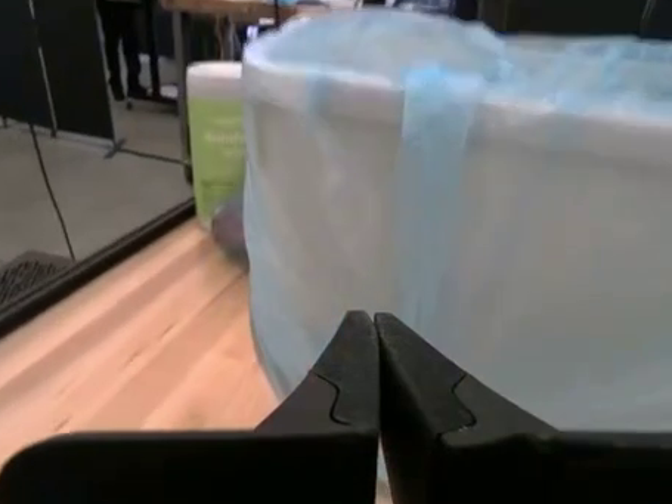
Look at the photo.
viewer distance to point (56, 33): 301 cm
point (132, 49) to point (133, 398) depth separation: 362 cm
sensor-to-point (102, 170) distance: 306 cm
